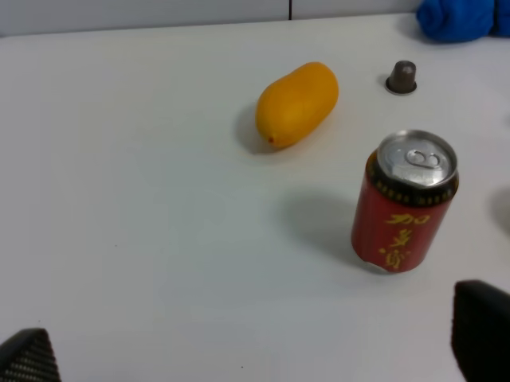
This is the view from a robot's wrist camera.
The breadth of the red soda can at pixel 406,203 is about 6.4 centimetres.
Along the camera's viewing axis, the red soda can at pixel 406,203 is 33.5 centimetres out.
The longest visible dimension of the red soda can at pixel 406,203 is 11.9 centimetres.
